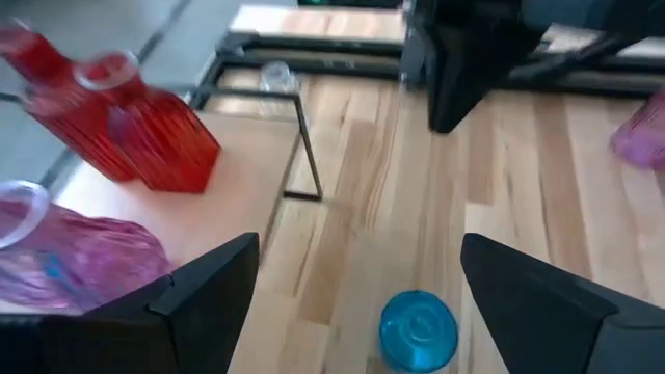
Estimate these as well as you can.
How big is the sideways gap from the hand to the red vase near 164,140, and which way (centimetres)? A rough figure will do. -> I'd say 13cm left.
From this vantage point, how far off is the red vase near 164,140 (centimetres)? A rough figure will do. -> Around 24cm.
